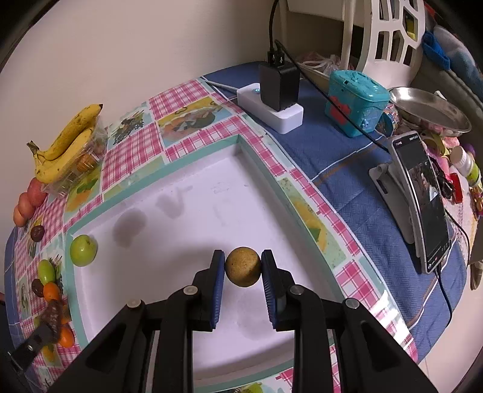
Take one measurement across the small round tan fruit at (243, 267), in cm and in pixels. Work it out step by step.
Actual size ≈ 2.6 cm
Endpoints: (243, 246), (243, 287)
Size in the image = 287 − 246 = 41 px
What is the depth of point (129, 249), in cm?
18.6
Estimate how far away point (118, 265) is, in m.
0.179
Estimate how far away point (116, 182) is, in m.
0.231
